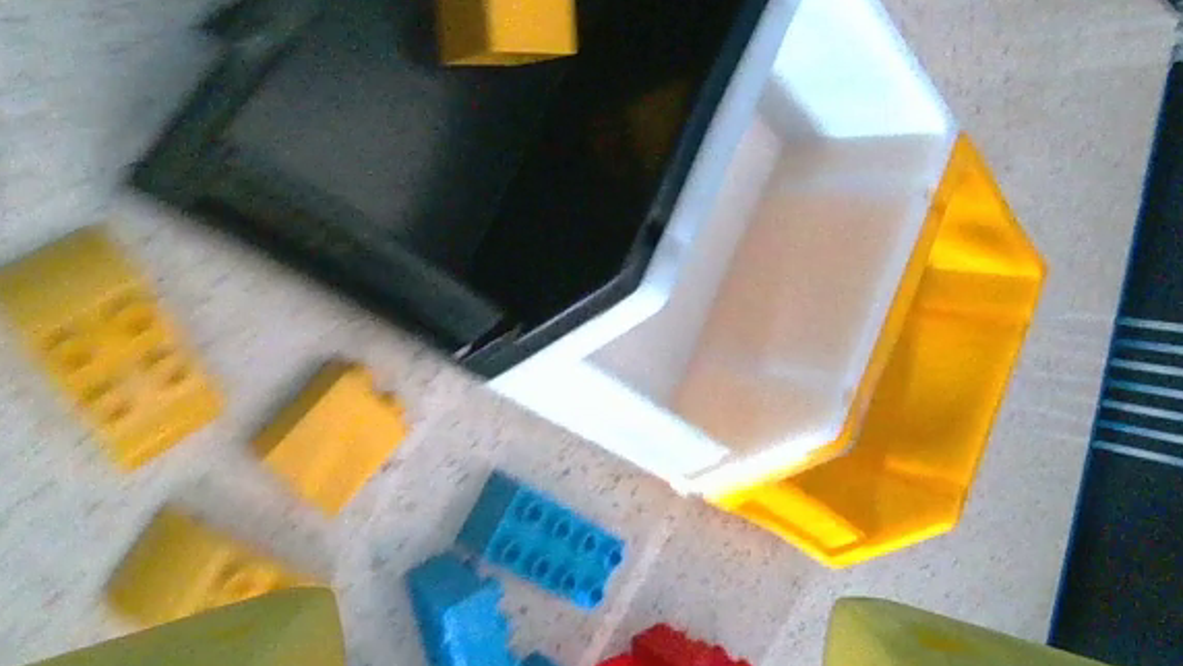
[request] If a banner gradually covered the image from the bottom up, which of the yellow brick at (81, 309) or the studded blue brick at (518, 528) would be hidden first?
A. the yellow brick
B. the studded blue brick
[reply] B. the studded blue brick
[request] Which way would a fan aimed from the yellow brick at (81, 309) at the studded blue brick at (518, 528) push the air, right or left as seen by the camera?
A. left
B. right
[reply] B. right
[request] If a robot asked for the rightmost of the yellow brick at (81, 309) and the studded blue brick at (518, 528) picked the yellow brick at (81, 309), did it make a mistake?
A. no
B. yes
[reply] B. yes
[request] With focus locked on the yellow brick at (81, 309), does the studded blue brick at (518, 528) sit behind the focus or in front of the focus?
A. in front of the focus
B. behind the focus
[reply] B. behind the focus
